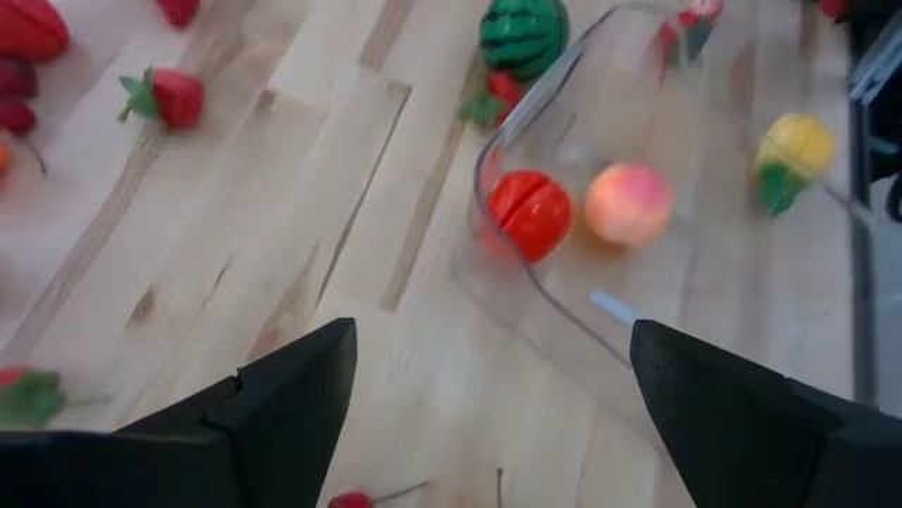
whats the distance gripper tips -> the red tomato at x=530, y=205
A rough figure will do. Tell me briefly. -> The red tomato at x=530, y=205 lies roughly 0.15 meters from the fingertips.
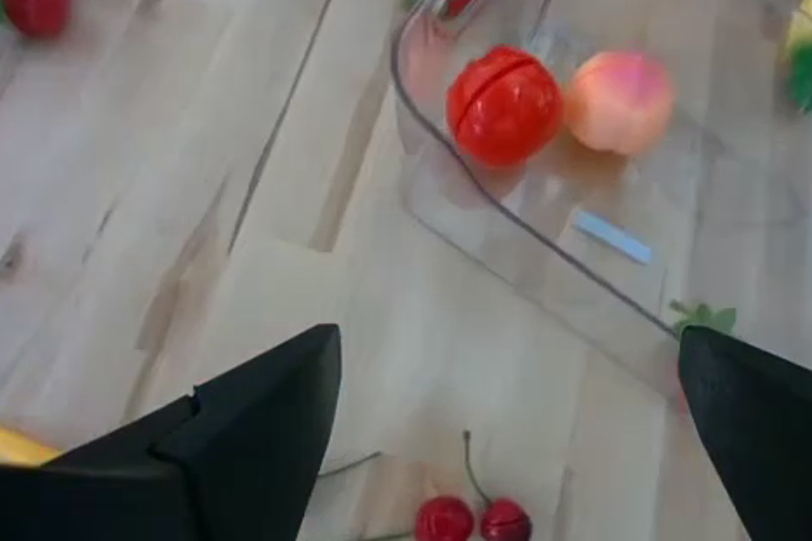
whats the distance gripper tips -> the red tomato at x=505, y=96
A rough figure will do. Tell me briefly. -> The red tomato at x=505, y=96 lies roughly 0.16 meters from the fingertips.
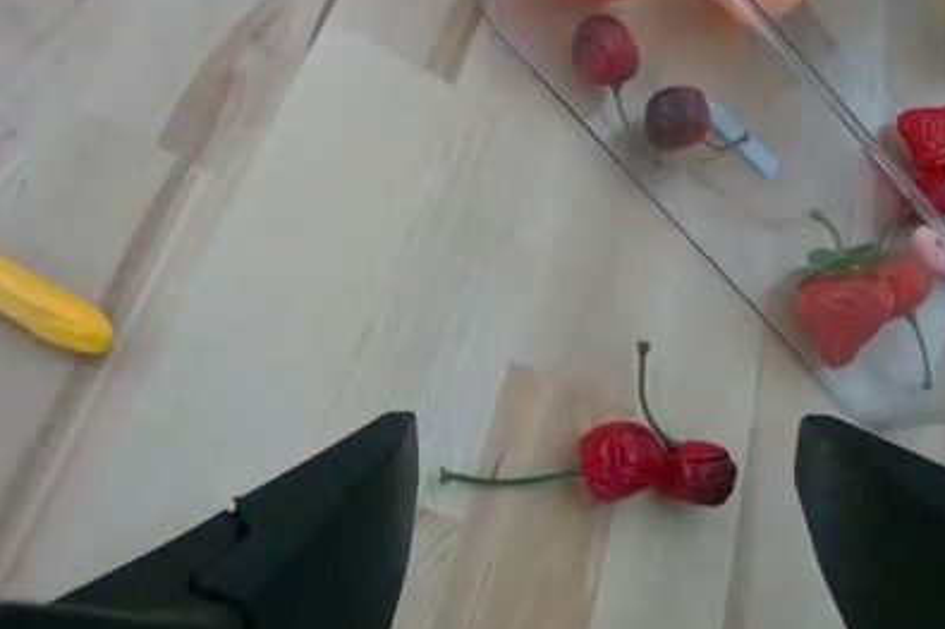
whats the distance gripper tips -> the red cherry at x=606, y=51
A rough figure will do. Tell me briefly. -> The red cherry at x=606, y=51 lies roughly 0.19 meters from the fingertips.
